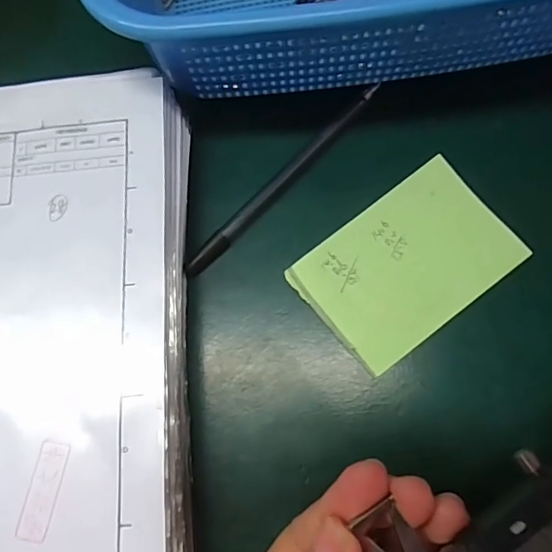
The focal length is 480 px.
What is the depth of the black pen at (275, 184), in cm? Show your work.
Edge pixels: (186, 276), (378, 83)
True span across the line of sight ≈ 14.1 cm
Apparent span = √((378 - 186)² + (276 - 83)²) = 272 px
Distance from the camera = focal length × true span / apparent span = 480 × 14.1 / 272 = 24.9 cm
